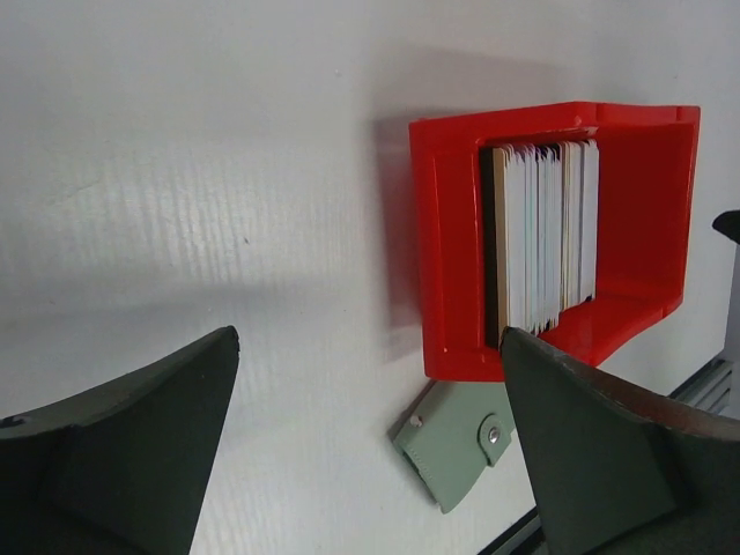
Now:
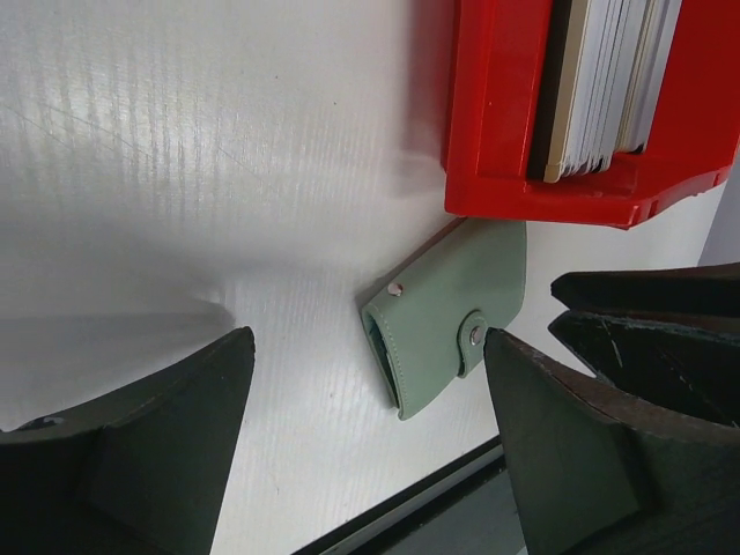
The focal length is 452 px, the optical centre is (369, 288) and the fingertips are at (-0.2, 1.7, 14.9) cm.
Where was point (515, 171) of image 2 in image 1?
[474, 345]
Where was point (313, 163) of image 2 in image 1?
[335, 355]
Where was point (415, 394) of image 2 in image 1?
[452, 492]
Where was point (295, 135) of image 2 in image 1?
[320, 343]
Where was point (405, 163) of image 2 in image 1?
[391, 338]
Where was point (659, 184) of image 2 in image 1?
[614, 326]
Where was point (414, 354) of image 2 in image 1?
[443, 464]
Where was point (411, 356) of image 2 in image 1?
[441, 466]
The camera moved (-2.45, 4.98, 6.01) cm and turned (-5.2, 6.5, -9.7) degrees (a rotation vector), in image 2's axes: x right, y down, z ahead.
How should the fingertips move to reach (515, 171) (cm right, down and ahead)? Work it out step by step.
Match in image 1: (474, 345)
Lens distortion: small
Without the rotation = (474, 345) rotated by (5.2, -6.5, 9.7) degrees = (413, 315)
Parallax in y = 315 - 171 = 144 px
Pixels from centre = 315 - 288 = 27 px
Depth = (focal length * move down - pixels from centre * move ahead) / parallax = (452 * 4.98 - 27 * 6.01) / 144 = (2250.96 - 162.27) / 144 = 2088.69 / 144 = 14.5 cm
Right of the camera = (x - centre x) * depth / focal length = (515 - 369) * 14.5 / 452 = 4.7 cm
Down from the camera = (y - centre y) * depth / focal length = (171 - 288) * 14.5 / 452 = -3.8 cm
Offset = (right, down, depth) - fingertips = (4.7, -3.8, 14.5) - (-0.2, 1.7, 14.9) = (4.9, -5.5, -0.4) cm
If I closed now, would that point be between the fingertips? no
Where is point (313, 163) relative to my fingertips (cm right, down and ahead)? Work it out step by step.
Match in image 1: (335, 355)
Lens distortion: small
Without the rotation = (335, 355) rotated by (5.2, -6.5, 9.7) degrees = (276, 303)
Parallax in y = 303 - 163 = 140 px
Pixels from centre = 303 - 288 = 15 px
Depth = (focal length * move down - pixels from centre * move ahead) / parallax = (452 * 4.98 - 15 * 6.01) / 140 = (2250.96 - 90.15) / 140 = 2160.81 / 140 = 15.4 cm
Right of the camera = (x - centre x) * depth / focal length = (313 - 369) * 15.4 / 452 = -1.9 cm
Down from the camera = (y - centre y) * depth / focal length = (163 - 288) * 15.4 / 452 = -4.3 cm
Offset = (right, down, depth) - fingertips = (-1.9, -4.3, 15.4) - (-0.2, 1.7, 14.9) = (-1.7, -6.0, 0.5) cm
If I closed now, would that point be between the fingertips? no
